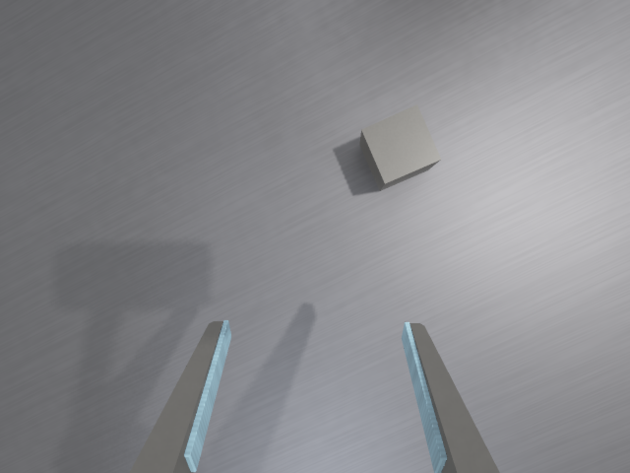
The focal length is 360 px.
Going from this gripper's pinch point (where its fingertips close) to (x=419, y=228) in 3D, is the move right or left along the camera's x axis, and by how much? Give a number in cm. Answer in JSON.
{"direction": "right", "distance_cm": 5.2}

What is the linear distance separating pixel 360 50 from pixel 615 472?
0.785ft

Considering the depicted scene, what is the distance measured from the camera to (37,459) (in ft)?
0.650

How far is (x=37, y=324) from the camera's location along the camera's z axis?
0.650 feet

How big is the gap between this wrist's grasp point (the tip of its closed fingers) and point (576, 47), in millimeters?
184

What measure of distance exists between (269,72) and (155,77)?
62 mm

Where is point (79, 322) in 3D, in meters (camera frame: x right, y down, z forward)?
(-0.129, 0.047, 0.196)

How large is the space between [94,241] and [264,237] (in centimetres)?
9.5

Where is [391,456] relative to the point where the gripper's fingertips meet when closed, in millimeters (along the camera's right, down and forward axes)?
(38, 83, 71)

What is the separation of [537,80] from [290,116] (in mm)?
122

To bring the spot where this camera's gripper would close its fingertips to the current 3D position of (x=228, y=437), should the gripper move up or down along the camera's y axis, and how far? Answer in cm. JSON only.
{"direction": "down", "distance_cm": 7.7}

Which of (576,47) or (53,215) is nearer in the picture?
(576,47)

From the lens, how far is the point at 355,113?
181 millimetres

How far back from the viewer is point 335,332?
0.599ft

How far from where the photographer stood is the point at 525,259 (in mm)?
174

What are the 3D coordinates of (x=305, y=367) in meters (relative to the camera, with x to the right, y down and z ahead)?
(-0.005, 0.067, 0.184)

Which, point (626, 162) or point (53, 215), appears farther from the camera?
point (53, 215)

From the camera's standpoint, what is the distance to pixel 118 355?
7.62 inches

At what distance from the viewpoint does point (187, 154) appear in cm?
19.0

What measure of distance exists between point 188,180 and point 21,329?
0.127 metres

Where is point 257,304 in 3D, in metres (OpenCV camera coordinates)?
(-0.030, 0.035, 0.186)

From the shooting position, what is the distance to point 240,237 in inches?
7.37

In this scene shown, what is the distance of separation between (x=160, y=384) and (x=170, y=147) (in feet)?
0.417

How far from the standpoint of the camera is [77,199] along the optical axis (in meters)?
0.196
